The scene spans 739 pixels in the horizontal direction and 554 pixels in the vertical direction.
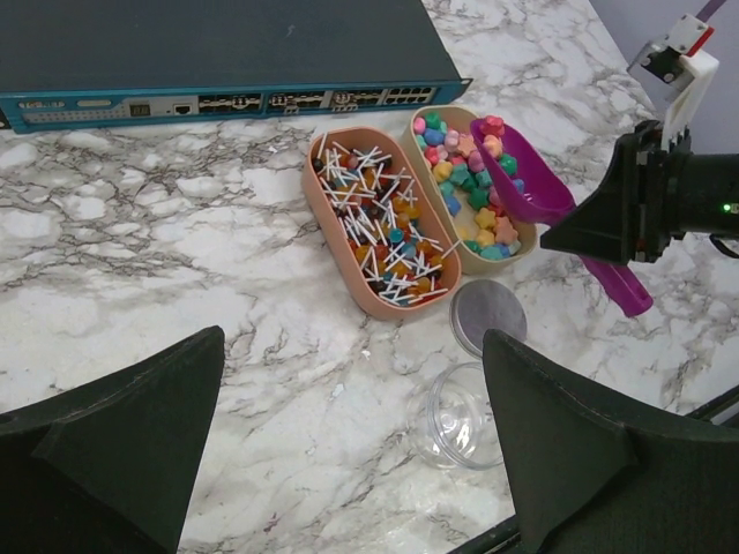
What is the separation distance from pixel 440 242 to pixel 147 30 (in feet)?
1.088

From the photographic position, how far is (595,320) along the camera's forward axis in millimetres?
514

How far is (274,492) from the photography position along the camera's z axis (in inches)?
13.41

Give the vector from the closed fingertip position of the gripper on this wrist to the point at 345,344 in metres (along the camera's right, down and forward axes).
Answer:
(-0.018, 0.036, 0.254)

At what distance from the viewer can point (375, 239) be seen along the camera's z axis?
0.428 m

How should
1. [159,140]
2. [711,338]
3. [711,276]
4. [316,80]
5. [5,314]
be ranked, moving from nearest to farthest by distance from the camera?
[5,314] < [159,140] < [316,80] < [711,338] < [711,276]

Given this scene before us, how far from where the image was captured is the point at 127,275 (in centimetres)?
36.2

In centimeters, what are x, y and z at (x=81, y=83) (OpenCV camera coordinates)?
(-23.7, -16.2, 36.3)

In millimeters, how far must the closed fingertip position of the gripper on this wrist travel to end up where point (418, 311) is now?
261

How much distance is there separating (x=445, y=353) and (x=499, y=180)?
0.168 metres

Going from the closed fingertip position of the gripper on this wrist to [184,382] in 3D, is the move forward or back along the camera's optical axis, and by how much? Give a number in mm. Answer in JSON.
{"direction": "back", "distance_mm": 33}

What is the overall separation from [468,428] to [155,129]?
1.312 feet

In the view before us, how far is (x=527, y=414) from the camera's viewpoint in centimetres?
10.8

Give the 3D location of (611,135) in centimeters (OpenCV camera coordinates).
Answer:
(35.0, -21.6, 66.0)

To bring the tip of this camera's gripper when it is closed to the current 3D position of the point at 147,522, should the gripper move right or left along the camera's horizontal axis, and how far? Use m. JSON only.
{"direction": "left", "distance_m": 0.043}

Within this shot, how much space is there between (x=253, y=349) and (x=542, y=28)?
66.9cm

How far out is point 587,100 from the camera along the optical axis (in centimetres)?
67.2

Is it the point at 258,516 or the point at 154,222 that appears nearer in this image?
the point at 258,516

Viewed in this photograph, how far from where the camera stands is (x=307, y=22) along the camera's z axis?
0.475 metres

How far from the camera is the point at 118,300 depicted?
13.91 inches

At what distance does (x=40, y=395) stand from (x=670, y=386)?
2.005 ft

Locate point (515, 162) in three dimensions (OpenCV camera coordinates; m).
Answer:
(0.137, -0.116, 0.435)

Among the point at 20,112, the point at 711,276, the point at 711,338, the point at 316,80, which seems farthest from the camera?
the point at 711,276

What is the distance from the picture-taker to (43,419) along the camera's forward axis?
2.97 inches

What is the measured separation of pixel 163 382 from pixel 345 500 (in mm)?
292

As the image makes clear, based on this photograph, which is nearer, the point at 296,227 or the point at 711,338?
the point at 296,227

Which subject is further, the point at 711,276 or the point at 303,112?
the point at 711,276
